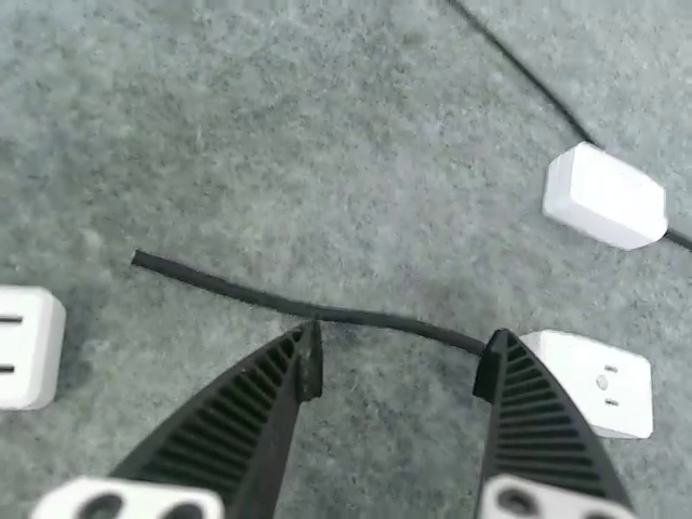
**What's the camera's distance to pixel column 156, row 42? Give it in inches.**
Approximately 7.1 in.

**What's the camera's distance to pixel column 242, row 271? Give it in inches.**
Approximately 6.4 in.

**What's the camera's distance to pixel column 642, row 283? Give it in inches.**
Approximately 8.8 in.

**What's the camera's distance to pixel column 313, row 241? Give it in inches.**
Approximately 6.9 in.

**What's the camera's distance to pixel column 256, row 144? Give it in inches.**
Approximately 7.1 in.

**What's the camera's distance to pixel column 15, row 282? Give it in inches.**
Approximately 5.5 in.

